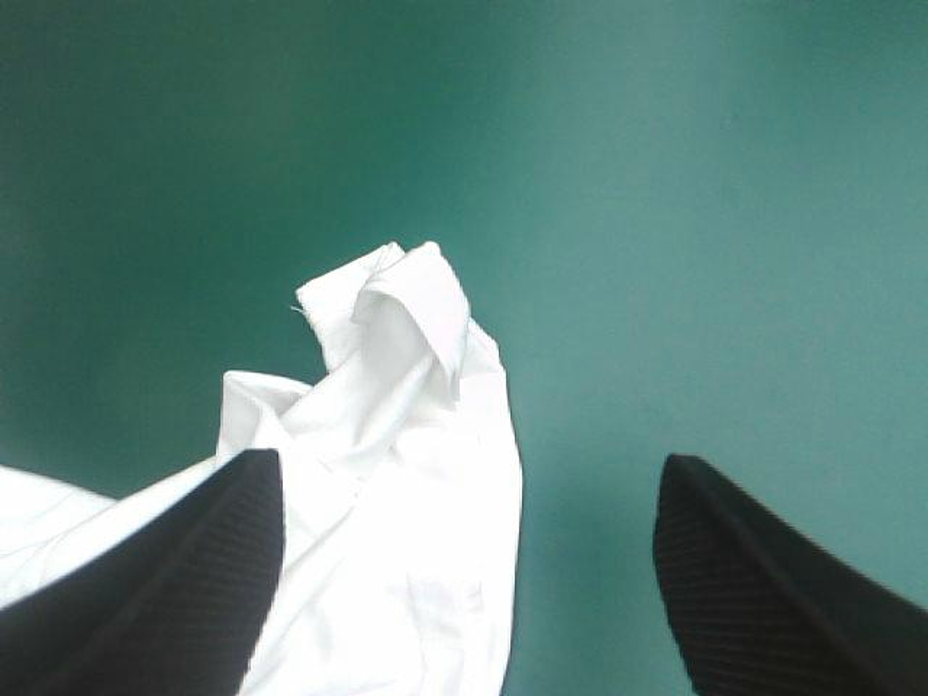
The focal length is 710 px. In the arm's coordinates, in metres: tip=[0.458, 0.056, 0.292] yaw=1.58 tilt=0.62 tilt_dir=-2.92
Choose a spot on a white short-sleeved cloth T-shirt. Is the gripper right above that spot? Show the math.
White short-sleeved cloth T-shirt: at (400, 471)
Going straight down, the gripper lands at: (529, 497)
Offset right in the image: about -0.058 m
Offset up in the image: about 0.011 m
Image right, in the arm's axes = (cos(yaw), sin(yaw)) = (cos(1.58), sin(1.58)) = (-0.009, 1.000)
Image up, in the arm's axes = (-sin(yaw), cos(yaw)) = (-1.000, -0.009)
Move = offset right * image right + offset up * image up = -0.058 * (-0.009, 1.000) + 0.011 * (-1.000, -0.009) = (-0.010, -0.058) m
Target = tip + move = (0.458, 0.056) + (-0.010, -0.058) = (0.448, -0.002) m
Distance to move = sqrt((-0.010)^2 + (-0.058)^2) = 0.059 m
Lined up (within 0.02 m)? 0.059 >= 0.02, so no
